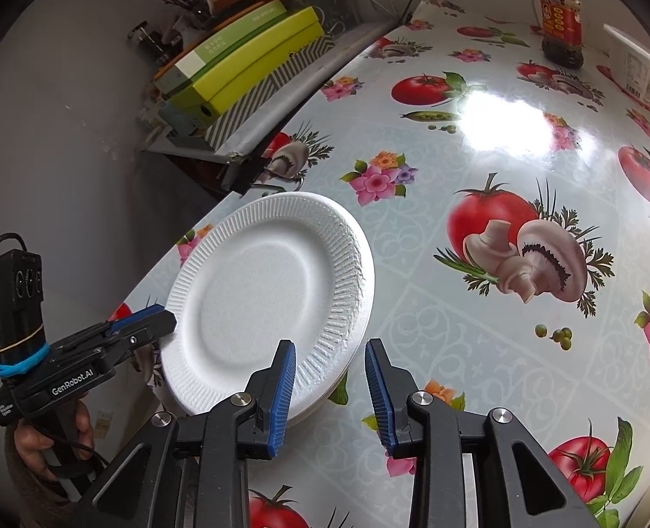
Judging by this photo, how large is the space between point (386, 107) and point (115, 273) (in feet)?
3.597

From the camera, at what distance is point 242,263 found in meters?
0.204

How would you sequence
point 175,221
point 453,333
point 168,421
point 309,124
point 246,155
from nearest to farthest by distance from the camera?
point 168,421 → point 453,333 → point 309,124 → point 246,155 → point 175,221

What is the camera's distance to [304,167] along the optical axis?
0.243 metres

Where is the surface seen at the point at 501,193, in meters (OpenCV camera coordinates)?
(0.120, -0.050, 0.151)

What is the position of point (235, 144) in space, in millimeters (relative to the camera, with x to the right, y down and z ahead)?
(-126, -170, 339)

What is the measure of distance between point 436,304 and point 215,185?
35.31 inches

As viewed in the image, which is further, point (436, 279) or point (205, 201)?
point (205, 201)

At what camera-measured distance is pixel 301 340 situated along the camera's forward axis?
148 millimetres

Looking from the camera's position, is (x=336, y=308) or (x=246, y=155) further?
(x=246, y=155)

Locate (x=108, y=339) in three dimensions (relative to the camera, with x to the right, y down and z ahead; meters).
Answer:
(-0.142, 0.047, 0.128)

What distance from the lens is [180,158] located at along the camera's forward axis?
2.703ft

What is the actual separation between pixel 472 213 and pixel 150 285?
0.906 ft

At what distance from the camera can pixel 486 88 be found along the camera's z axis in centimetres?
19.6

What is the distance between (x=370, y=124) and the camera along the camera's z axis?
0.233 metres

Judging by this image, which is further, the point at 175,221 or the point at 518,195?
the point at 175,221

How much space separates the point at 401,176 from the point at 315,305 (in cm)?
11.6

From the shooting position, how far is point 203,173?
2.778ft

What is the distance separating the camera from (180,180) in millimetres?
916

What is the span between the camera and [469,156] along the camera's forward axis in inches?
6.81

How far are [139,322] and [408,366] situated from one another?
0.183m

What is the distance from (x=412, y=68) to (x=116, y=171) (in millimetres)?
966

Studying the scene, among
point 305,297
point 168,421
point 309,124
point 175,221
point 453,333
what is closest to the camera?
point 168,421
